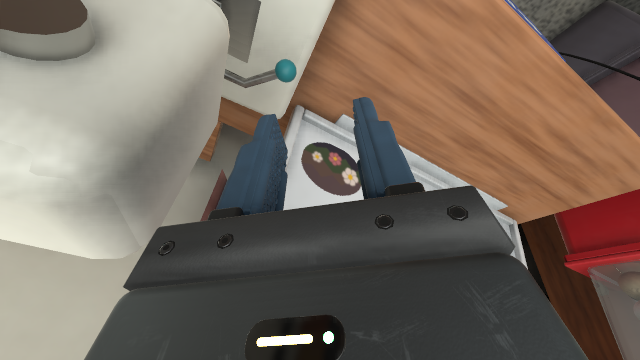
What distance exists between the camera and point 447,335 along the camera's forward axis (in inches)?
1.64

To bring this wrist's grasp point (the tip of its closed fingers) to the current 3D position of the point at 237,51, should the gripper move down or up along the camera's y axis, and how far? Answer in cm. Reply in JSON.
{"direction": "up", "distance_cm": 9.4}

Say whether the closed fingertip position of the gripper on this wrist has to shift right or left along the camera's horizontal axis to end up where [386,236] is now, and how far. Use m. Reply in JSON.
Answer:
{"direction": "right", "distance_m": 0.017}

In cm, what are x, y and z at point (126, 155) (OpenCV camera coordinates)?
(-6.6, -0.8, 8.2)

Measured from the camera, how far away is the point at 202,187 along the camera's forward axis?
0.492 m

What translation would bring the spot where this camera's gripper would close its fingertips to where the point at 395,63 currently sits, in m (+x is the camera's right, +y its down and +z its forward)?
(0.091, -0.106, 0.139)

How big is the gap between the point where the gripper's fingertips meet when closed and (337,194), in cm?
19.4

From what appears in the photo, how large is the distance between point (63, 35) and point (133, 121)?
0.097 ft

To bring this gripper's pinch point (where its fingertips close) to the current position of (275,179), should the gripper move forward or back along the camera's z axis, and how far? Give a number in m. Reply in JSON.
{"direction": "back", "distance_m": 0.025}

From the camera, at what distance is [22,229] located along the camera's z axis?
0.097 meters

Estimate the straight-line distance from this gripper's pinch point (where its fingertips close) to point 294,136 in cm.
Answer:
17.8

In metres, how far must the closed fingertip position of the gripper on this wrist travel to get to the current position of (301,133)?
0.200

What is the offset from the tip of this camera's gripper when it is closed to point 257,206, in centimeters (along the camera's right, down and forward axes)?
(-2.2, 4.3, -5.9)

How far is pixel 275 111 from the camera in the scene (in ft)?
0.967

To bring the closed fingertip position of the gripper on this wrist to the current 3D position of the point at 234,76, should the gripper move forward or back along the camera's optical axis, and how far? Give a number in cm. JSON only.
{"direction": "forward", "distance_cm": 5.7}

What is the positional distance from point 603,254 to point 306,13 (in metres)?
0.854

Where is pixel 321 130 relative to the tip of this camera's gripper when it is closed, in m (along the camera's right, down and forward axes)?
(0.004, -0.042, 0.216)

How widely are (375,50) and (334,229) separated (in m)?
0.277

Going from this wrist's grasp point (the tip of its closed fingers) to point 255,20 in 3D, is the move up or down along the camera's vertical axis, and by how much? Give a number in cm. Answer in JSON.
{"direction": "up", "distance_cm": 10.8}

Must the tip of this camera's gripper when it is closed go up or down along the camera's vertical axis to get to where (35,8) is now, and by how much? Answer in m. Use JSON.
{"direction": "up", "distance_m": 0.020}
